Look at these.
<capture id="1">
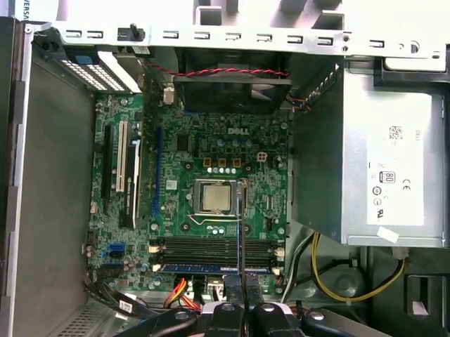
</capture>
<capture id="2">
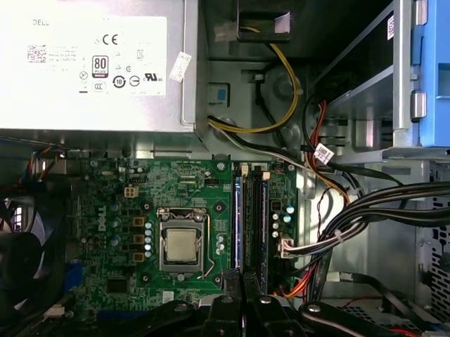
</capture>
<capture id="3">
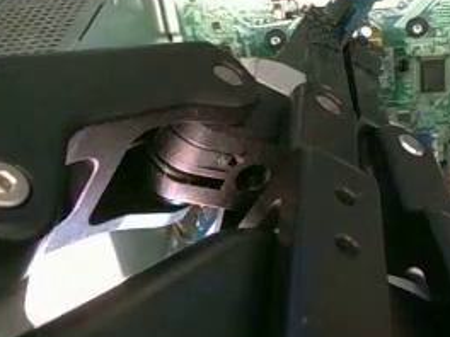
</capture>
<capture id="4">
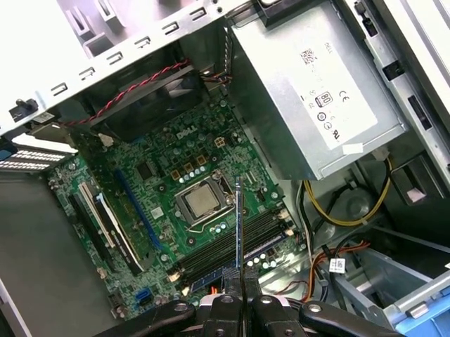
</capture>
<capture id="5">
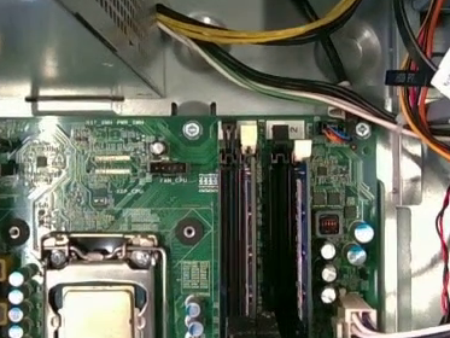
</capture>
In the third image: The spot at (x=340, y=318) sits 74 mm from the camera.
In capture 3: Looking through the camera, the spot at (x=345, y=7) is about 166 mm away.
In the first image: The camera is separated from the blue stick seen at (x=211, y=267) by 326 mm.
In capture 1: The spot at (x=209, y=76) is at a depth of 210 mm.
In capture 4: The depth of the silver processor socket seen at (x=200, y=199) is 342 mm.
